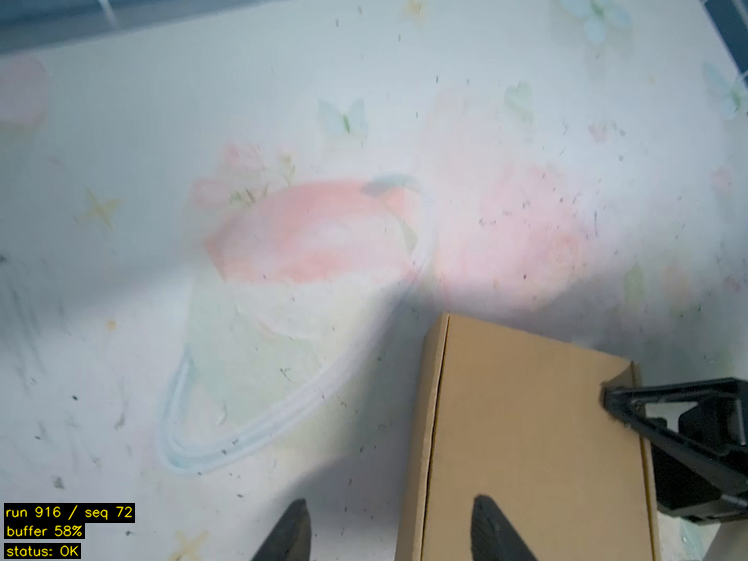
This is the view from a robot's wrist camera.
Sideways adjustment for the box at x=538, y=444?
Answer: Close to 96 millimetres to the right.
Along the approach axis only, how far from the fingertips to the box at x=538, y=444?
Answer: 105 millimetres in the pointing direction.
